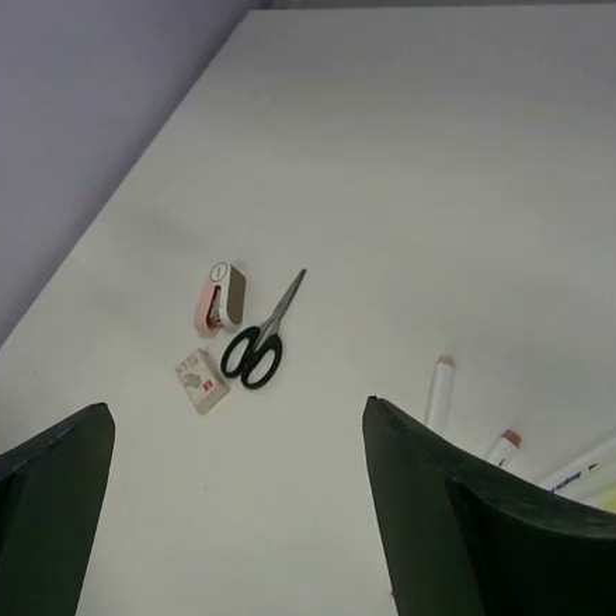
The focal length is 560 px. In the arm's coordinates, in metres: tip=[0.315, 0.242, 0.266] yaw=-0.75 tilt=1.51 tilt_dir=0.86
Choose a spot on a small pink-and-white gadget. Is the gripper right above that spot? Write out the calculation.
Small pink-and-white gadget: at (222, 298)
Going straight down, the gripper lands at: (472, 579)
Error right in the picture ≈ -0.160 m
Error up in the picture ≈ 0.255 m
Picture right, in the arm's axes = (cos(yaw), sin(yaw)) = (cos(-0.75), sin(-0.75)) = (0.732, -0.682)
Picture up, in the arm's axes = (-sin(yaw), cos(yaw)) = (0.682, 0.732)
Move = error right · picture right + error up · picture up = -0.160 · (0.732, -0.682) + 0.255 · (0.682, 0.732) = (0.057, 0.296) m
Target = tip + move = (0.315, 0.242) + (0.057, 0.296) = (0.372, 0.538) m
Length of the move = √(0.057² + 0.296²) = 0.301 m
Lined up (within 0.02 m)? 0.301 ≥ 0.02, so no
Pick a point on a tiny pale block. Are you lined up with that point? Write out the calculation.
Tiny pale block: at (201, 380)
Going straight down, the gripper lands at: (472, 579)
Error right in the picture ≈ -0.194 m
Error up in the picture ≈ 0.189 m
Picture right, in the arm's axes = (cos(yaw), sin(yaw)) = (cos(-0.75), sin(-0.75)) = (0.732, -0.682)
Picture up, in the arm's axes = (-sin(yaw), cos(yaw)) = (0.682, 0.732)
Move = error right · picture right + error up · picture up = -0.194 · (0.732, -0.682) + 0.189 · (0.682, 0.732) = (-0.013, 0.271) m
Target = tip + move = (0.315, 0.242) + (-0.013, 0.271) = (0.302, 0.513) m
Length of the move = √((-0.013)² + 0.271²) = 0.271 m
Lined up (within 0.02 m)? 0.271 ≥ 0.02, so no
